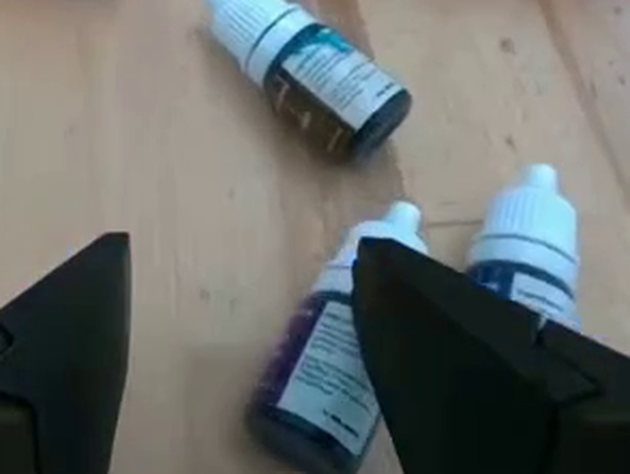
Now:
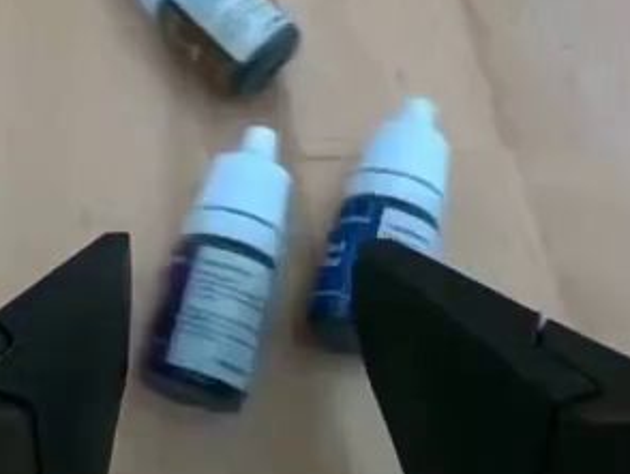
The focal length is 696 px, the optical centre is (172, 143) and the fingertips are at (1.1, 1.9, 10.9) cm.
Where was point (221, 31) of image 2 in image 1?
[335, 99]
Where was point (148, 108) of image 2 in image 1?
[258, 175]
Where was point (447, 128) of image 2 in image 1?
[570, 192]
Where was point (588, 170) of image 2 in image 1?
out of view
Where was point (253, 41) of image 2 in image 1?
[368, 109]
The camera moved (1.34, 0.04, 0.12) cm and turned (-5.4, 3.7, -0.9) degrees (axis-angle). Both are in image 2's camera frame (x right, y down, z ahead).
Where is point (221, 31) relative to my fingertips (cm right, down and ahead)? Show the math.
Match in image 1: (335, 99)
Lens distortion: small
With the camera's turn undone = (335, 99) rotated by (5.4, -3.7, 0.9) degrees = (291, 36)
Parallax in x = 291 - 221 = 70 px
Pixels from centre = 291 - 172 = 119 px
Depth = (focal length * move right - pixels from centre * move ahead) / parallax = (696 * 1.34 - 119 * 0.12) / 70 = (932.64 - 14.28) / 70 = 918.36 / 70 = 13.1 cm
Right of the camera = (x - centre x) * depth / focal length = (221 - 172) * 13.1 / 696 = 0.9 cm
Down from the camera = (y - centre y) * depth / focal length = (31 - 143) * 13.1 / 696 = -2.1 cm
Offset = (right, down, depth) - fingertips = (0.9, -2.1, 13.1) - (1.1, 1.9, 10.9) = (-0.2, -4.0, 2.2) cm
Between the fingers? no
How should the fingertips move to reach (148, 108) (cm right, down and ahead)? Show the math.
Match in image 1: (258, 175)
Lens distortion: small
With the camera's turn undone = (258, 175) rotated by (5.4, -3.7, 0.9) degrees = (213, 110)
Parallax in x = 213 - 148 = 65 px
Pixels from centre = 213 - 172 = 41 px
Depth = (focal length * move right - pixels from centre * move ahead) / parallax = (696 * 1.34 - 41 * 0.12) / 65 = (932.64 - 4.92) / 65 = 927.72 / 65 = 14.3 cm
Right of the camera = (x - centre x) * depth / focal length = (148 - 172) * 14.3 / 696 = -0.5 cm
Down from the camera = (y - centre y) * depth / focal length = (108 - 143) * 14.3 / 696 = -0.7 cm
Offset = (right, down, depth) - fingertips = (-0.5, -0.7, 14.3) - (1.1, 1.9, 10.9) = (-1.6, -2.6, 3.4) cm
Between the fingers? no
